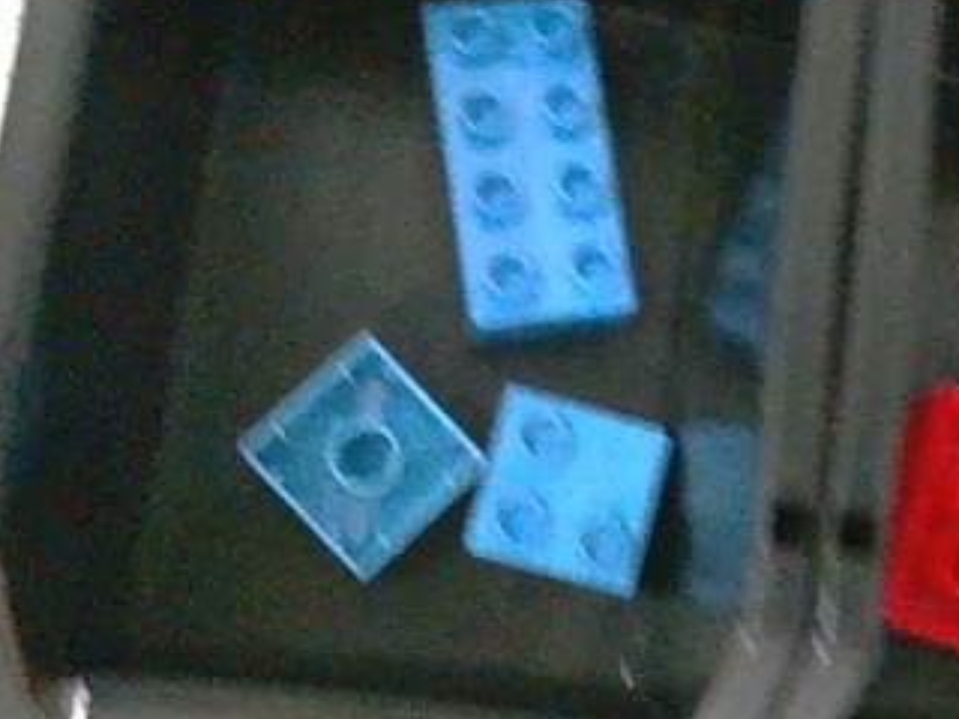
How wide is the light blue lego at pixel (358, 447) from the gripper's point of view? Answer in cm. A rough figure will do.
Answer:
About 3 cm across.
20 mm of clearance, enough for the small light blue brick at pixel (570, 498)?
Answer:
nope
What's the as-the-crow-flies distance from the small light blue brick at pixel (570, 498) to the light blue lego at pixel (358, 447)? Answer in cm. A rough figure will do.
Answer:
It comes to 4 cm.
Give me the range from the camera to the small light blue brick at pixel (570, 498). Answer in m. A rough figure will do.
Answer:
Estimated at 0.22 m.
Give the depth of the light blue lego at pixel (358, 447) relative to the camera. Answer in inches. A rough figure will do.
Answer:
Somewhere near 8 in.
